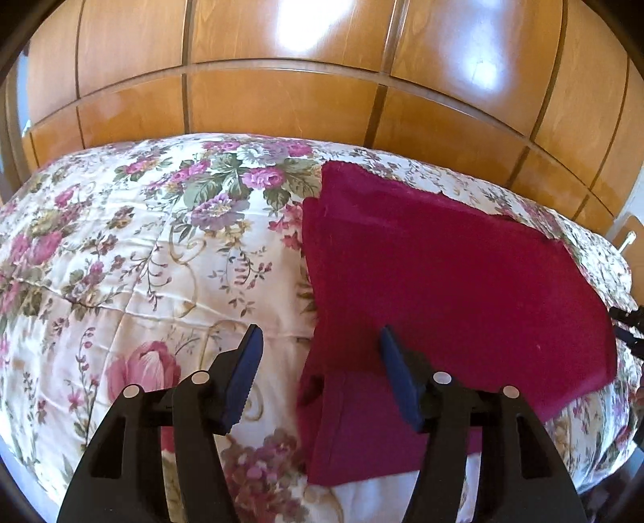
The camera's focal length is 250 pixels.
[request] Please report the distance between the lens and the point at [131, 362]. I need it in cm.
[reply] roughly 11.8 cm
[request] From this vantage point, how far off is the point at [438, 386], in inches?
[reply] roughly 2.8 in
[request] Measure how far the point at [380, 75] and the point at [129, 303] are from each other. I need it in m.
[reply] roughly 0.509 m
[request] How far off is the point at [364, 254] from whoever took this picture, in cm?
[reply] roughly 17.3 cm
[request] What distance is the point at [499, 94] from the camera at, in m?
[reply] roughly 0.323 m
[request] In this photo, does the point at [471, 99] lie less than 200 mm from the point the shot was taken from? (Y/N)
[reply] N
